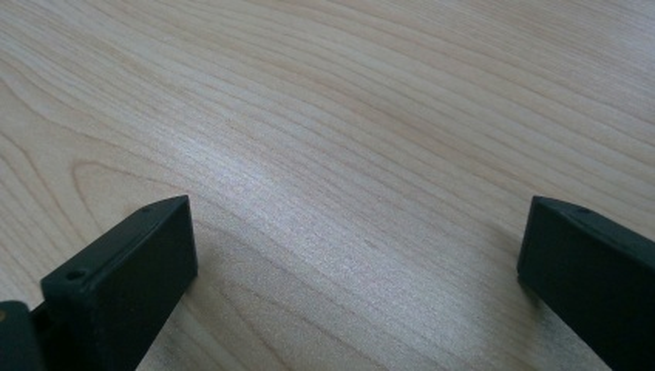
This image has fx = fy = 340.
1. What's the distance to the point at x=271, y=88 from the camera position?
12.6cm.
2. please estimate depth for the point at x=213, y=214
10.4cm.
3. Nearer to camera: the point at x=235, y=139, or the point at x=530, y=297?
The point at x=530, y=297.
